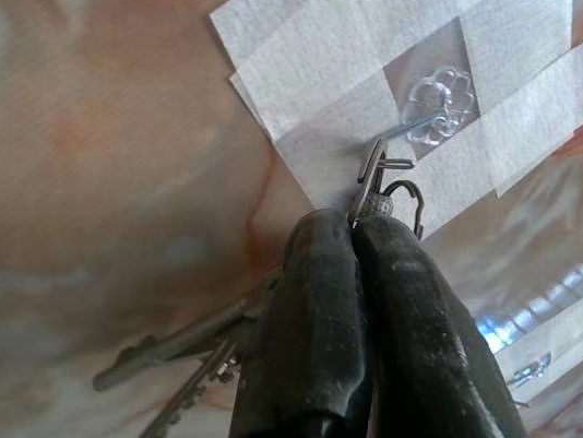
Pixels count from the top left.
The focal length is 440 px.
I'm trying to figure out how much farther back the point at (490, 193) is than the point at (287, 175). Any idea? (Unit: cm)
~3.3 centimeters.
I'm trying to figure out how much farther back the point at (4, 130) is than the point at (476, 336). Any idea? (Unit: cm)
~2.2 centimeters.
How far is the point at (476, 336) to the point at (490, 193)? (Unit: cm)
~9.8 centimeters.
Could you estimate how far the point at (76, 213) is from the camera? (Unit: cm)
~10.1 centimeters.
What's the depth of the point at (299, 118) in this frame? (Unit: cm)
~10.7 centimeters.
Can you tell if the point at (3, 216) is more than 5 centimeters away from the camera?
Yep.
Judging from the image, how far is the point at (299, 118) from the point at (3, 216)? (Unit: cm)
~6.8 centimeters.
